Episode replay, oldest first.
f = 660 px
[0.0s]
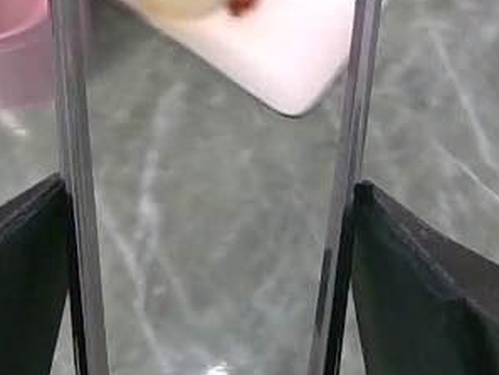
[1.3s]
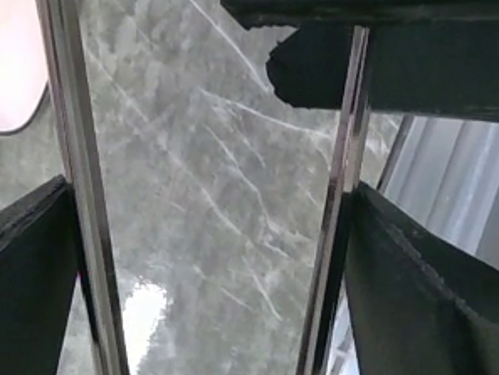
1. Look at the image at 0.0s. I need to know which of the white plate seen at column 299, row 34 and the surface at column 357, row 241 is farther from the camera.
Seen from the camera, of the white plate seen at column 299, row 34 and the surface at column 357, row 241 the further one is the white plate seen at column 299, row 34.
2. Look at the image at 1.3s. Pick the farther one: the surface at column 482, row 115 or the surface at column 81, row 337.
Seen from the camera, of the surface at column 482, row 115 and the surface at column 81, row 337 the further one is the surface at column 81, row 337.
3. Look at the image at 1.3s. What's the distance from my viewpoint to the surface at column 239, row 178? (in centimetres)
In camera coordinates, the surface at column 239, row 178 has a depth of 44.5 cm.
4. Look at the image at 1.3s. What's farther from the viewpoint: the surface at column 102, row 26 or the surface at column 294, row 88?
Of the surface at column 102, row 26 and the surface at column 294, row 88, the one sitting further away is the surface at column 102, row 26.
